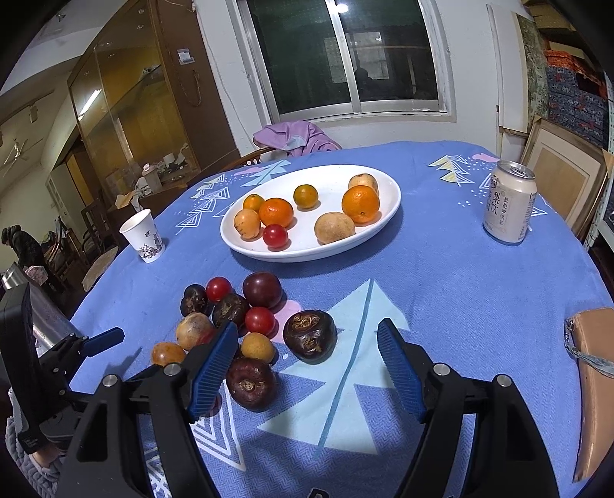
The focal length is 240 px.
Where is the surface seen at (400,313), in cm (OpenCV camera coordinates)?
(8.1, 4.6, 19.4)

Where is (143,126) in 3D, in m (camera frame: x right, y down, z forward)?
(-1.310, -1.068, 1.298)

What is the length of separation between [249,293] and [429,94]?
150.6cm

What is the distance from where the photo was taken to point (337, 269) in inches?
10.04

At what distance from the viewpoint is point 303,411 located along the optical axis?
0.490ft

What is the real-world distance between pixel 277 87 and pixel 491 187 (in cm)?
153.0

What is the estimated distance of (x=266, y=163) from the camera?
24.49 inches

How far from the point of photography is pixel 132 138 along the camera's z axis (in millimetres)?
1373

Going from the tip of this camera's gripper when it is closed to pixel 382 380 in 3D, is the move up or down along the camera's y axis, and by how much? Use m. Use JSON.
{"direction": "down", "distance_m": 0.052}

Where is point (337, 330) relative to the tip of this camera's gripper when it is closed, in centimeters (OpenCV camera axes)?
(2.3, 2.4, 6.9)

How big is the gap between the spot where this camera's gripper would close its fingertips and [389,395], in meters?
0.085

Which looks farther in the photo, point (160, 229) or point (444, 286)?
point (160, 229)

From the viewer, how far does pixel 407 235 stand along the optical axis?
27.1cm

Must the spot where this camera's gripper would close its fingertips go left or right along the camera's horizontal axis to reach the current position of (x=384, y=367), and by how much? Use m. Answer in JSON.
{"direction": "right", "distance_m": 0.057}

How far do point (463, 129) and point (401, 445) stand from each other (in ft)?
4.872

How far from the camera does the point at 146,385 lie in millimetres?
68

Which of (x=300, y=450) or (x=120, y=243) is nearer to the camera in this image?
(x=300, y=450)

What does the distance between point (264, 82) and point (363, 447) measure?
1698 millimetres

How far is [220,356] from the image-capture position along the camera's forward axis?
3.67 inches

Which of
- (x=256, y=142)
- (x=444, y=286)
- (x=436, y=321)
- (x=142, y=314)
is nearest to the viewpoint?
(x=436, y=321)

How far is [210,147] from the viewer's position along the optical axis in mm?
1176

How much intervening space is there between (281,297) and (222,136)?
1415 millimetres

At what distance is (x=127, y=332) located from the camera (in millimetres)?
247

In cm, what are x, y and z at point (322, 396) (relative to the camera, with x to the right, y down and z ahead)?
(1.1, 10.1, 15.6)

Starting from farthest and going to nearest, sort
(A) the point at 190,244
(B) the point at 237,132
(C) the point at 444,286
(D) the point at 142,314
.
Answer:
(B) the point at 237,132 → (A) the point at 190,244 → (D) the point at 142,314 → (C) the point at 444,286

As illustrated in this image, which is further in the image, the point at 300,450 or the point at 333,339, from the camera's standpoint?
the point at 333,339

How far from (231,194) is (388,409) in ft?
1.674
